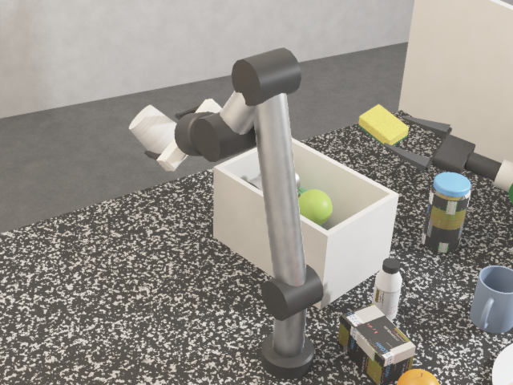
Is the sponge at 383,126 more distant from the camera than 9.5 feet? Write 1 for yes and 0 for no. 0
In this picture, how far from the camera is the jar at 446,212? Reply in plain English. 5.2 feet from the camera.
What distance separates the surface at 433,145 from the camera? Reply in plain English. Looks like 6.6 feet.
which is nearer, the mug at 492,303 or the surface at 150,34
Reply in plain English. It looks like the mug at 492,303 is nearer.
Give me the range from the camera to the surface at 232,228. Reply in plain English. 5.2 feet.
